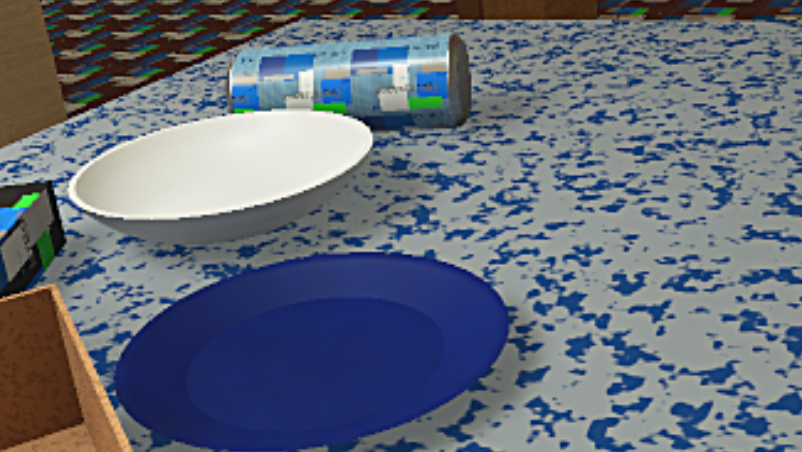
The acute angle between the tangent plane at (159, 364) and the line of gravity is 68°.
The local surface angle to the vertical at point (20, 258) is 0°.
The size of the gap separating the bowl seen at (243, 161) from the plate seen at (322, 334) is 2.8 centimetres.
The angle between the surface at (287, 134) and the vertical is 43°.
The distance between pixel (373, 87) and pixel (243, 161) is 8.2 centimetres.
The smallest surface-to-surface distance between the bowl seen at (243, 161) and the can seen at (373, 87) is 1.9 centimetres.
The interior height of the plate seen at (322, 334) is 0.8 centimetres.
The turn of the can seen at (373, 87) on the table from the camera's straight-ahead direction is 75°.
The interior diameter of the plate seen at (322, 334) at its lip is 13.4 centimetres.
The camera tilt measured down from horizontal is 23°.
